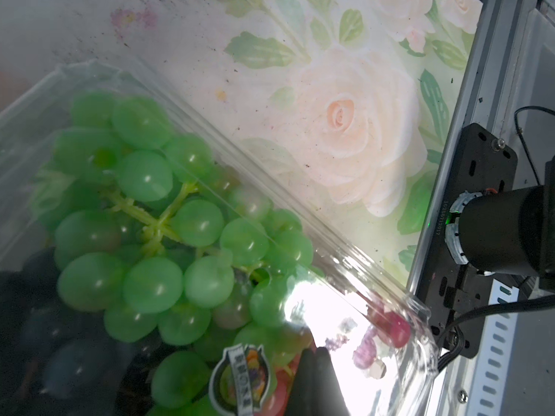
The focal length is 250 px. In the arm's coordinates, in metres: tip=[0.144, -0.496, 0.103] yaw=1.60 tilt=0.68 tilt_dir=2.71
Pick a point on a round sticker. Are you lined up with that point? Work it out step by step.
Round sticker: at (242, 376)
Where the gripper would land if lowered vertically: (274, 302)
Gap right in the picture: about -0.026 m
Gap up in the picture: about -0.007 m
Picture right, in the arm's axes = (cos(yaw), sin(yaw)) = (cos(1.60), sin(1.60)) = (-0.029, 1.000)
Picture up, in the arm's axes = (-sin(yaw), cos(yaw)) = (-1.000, -0.029)
Move = gap right * picture right + gap up * picture up = -0.026 * (-0.029, 1.000) + (-0.007) * (-1.000, -0.029) = (0.008, -0.026) m
Goal = tip + move = (0.144, -0.496) + (0.008, -0.026) = (0.152, -0.522) m
Length of the move = sqrt(0.008^2 + (-0.026)^2) = 0.027 m
Lined up (within 0.02 m)? 0.027 >= 0.02, so no
